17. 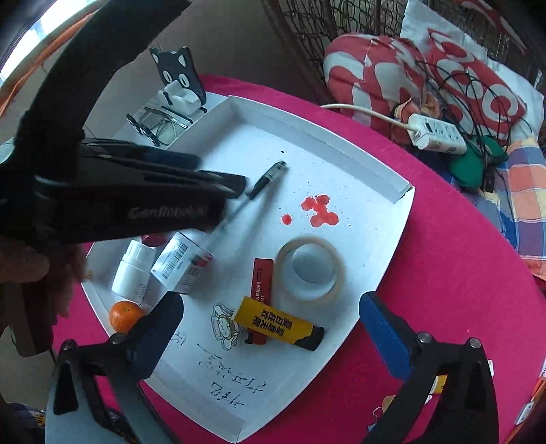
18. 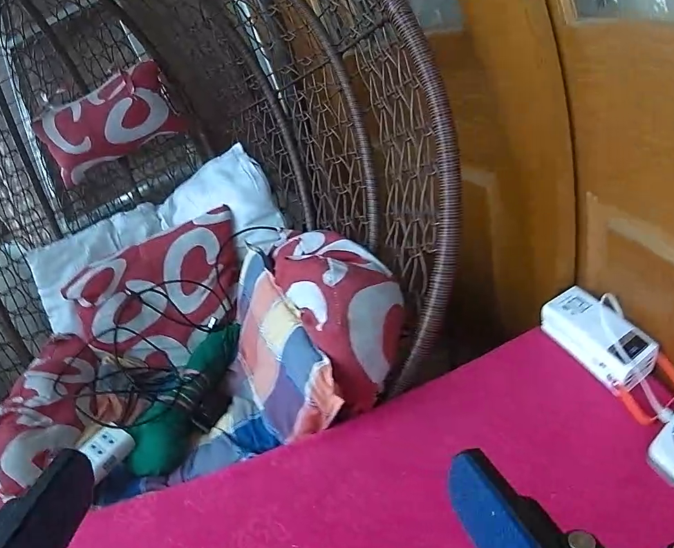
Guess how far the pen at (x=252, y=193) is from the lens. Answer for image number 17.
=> The depth of the pen at (x=252, y=193) is 8.4 inches.
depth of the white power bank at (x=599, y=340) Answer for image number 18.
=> From the lens, the white power bank at (x=599, y=340) is about 15.9 inches away.
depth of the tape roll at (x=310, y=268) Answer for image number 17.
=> The picture puts the tape roll at (x=310, y=268) at a depth of 7.5 inches.
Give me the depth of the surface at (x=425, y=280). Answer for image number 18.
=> Seen from the camera, the surface at (x=425, y=280) lies at a depth of 20.4 inches.
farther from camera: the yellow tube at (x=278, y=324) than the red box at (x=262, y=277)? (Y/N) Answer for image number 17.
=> N
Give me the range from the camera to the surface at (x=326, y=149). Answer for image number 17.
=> The z-distance from the camera to the surface at (x=326, y=149) is 8.6 inches.
